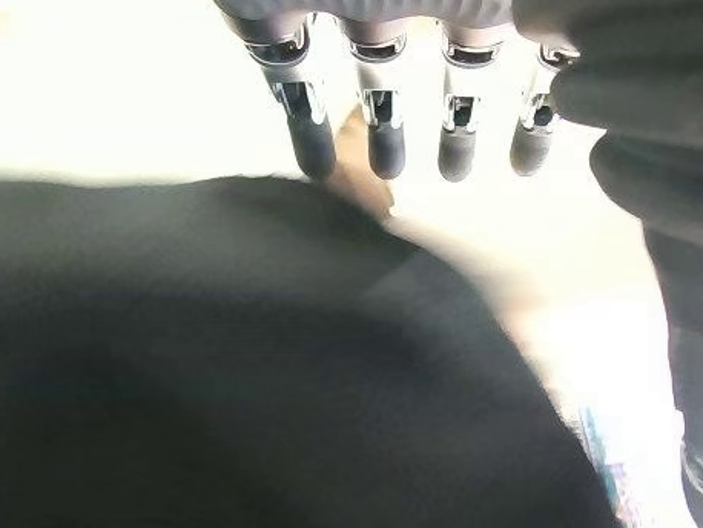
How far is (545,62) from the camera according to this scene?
118mm

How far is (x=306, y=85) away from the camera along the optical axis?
13.7 centimetres

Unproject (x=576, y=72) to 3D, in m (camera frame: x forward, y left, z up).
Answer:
(0.059, -0.029, 0.025)

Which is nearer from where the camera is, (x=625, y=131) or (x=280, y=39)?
(x=625, y=131)

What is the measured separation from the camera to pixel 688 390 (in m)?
0.077

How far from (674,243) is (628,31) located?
2.8 centimetres

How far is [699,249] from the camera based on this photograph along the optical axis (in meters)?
0.056

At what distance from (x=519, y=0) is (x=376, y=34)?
0.154 ft

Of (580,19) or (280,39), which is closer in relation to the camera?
(580,19)

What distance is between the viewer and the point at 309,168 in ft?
0.501

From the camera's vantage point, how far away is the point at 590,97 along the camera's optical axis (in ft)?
0.189

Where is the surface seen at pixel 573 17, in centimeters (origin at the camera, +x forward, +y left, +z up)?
(5.4, -2.6, 2.9)

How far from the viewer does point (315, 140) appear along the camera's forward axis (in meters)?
0.150

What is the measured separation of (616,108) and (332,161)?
11.0 centimetres

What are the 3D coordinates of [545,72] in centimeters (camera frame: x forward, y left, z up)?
(12.2, -5.2, 5.1)

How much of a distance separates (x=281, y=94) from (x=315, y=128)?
14 millimetres

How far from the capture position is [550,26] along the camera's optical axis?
0.059 meters

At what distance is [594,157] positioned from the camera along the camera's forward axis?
0.068m

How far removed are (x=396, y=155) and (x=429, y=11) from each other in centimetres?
7.8

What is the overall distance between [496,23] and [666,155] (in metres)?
0.043
